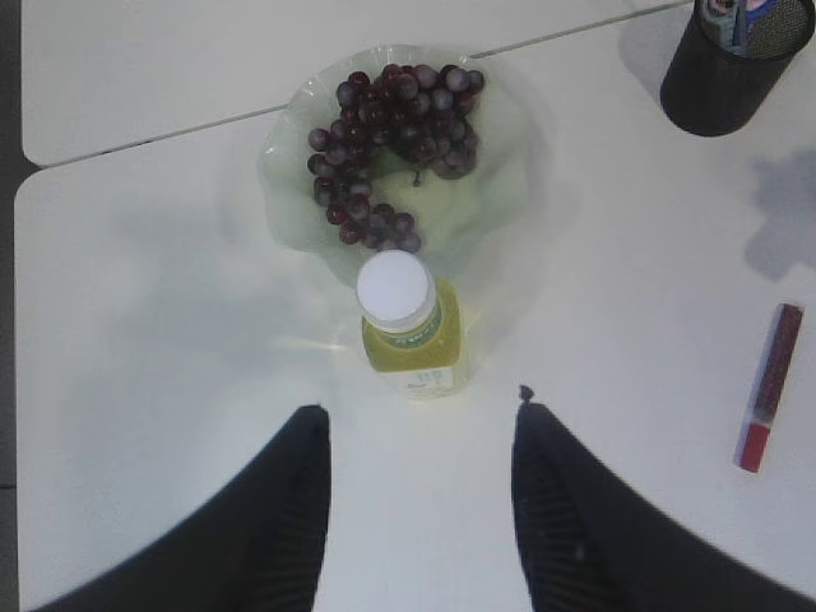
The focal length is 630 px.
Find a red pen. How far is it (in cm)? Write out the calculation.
Location: (769, 394)
Edges: (748, 469), (793, 306)
Span in the image = sqrt((793 - 748)^2 + (469 - 306)^2) = 169 px
Physical span: about 13.1 cm
Depth = focal length * physical span / span in the image = 630 * 13.1 / 169 = 48.8 cm
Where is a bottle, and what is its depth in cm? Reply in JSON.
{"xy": [412, 325], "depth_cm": 32.4}
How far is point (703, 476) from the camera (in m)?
0.462
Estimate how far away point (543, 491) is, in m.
0.096
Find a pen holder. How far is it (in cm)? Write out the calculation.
Location: (715, 88)
Edges: (682, 39), (778, 77)
Span in the image = sqrt((778 - 682)^2 + (77 - 39)^2) = 103 px
Physical span: about 7.5 cm
Depth = focal length * physical span / span in the image = 630 * 7.5 / 103 = 45.9 cm
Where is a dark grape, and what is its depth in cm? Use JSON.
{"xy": [319, 137], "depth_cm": 51.9}
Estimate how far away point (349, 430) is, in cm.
50.5
